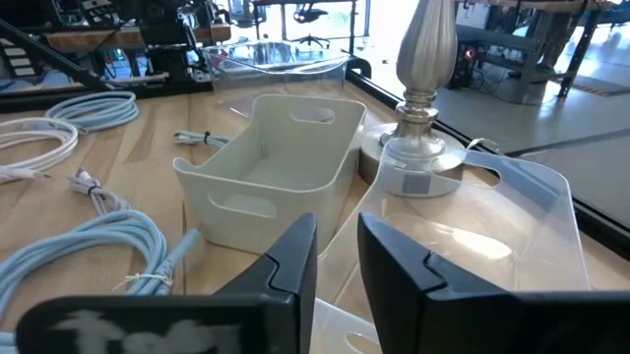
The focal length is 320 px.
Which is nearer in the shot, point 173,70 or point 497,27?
point 173,70

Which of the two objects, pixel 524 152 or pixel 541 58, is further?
pixel 541 58

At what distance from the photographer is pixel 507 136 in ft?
7.987

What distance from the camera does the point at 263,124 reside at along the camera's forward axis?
16.12 inches

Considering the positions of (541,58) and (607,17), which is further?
(607,17)

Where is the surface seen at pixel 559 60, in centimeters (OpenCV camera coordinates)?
(240.1, -112.6, 310.8)

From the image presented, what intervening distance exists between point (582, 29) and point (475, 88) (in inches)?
39.05

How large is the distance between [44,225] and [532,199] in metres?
0.504

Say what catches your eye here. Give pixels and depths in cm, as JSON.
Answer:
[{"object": "grey bin", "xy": [271, 177], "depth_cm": 38.9}]

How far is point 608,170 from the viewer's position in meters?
2.000

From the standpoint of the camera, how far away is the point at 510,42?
2951 millimetres

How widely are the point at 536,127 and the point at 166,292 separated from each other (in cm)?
303.0

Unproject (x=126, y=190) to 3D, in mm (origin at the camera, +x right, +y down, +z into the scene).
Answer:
(-219, 17, 371)

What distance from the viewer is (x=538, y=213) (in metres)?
0.323

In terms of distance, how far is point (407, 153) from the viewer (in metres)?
0.357

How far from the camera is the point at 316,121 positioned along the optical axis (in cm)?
40.4

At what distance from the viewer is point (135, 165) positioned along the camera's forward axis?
0.420m

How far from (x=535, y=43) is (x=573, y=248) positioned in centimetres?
327.3
